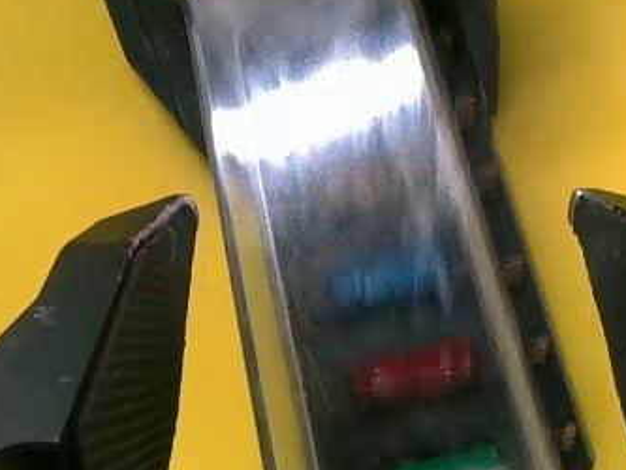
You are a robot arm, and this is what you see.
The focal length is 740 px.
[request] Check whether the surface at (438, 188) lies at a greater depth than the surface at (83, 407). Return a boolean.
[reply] True
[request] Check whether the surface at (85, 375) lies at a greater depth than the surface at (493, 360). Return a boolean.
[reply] False
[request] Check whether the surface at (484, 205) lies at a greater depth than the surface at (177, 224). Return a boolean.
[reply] True
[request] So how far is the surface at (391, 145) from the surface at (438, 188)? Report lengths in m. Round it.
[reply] 0.01
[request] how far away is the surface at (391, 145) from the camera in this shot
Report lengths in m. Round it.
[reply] 0.12
